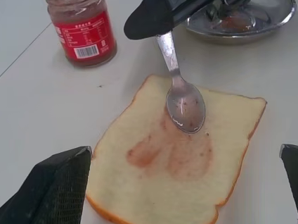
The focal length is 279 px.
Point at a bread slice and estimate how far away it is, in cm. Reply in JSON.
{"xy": [149, 185], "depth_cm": 19.0}
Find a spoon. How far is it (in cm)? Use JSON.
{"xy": [181, 96], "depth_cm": 23.3}
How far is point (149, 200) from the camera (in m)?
0.18
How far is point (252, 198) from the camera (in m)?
0.18
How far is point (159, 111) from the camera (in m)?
0.23
